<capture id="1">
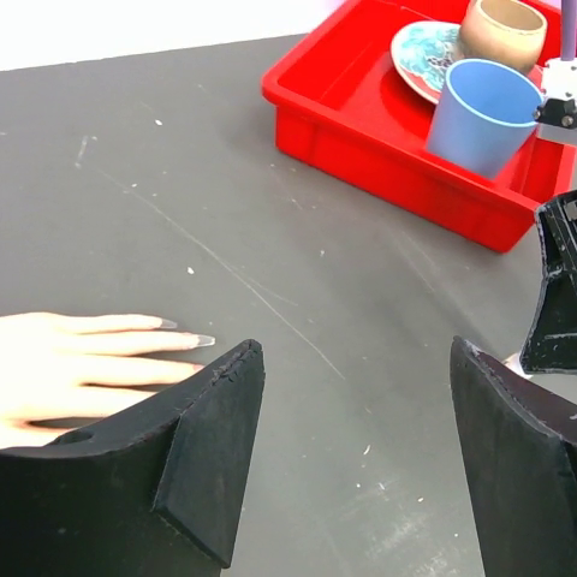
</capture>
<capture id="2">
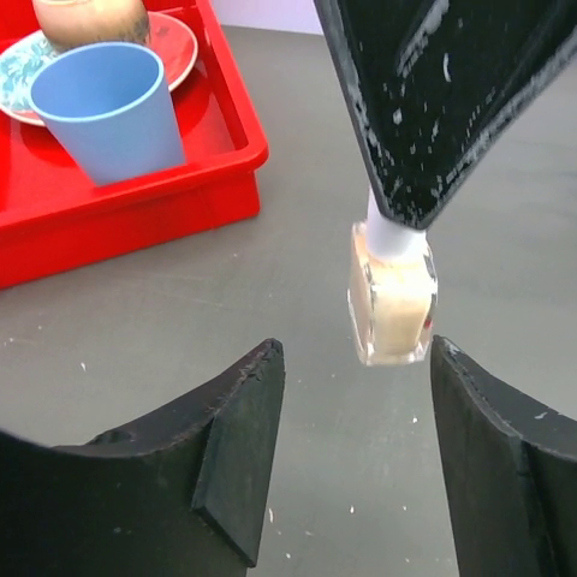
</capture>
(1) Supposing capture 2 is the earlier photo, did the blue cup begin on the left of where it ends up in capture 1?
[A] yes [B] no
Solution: [A]
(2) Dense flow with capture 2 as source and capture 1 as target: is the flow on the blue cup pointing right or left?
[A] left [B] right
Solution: [B]
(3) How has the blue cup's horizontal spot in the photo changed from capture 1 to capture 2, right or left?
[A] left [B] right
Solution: [A]
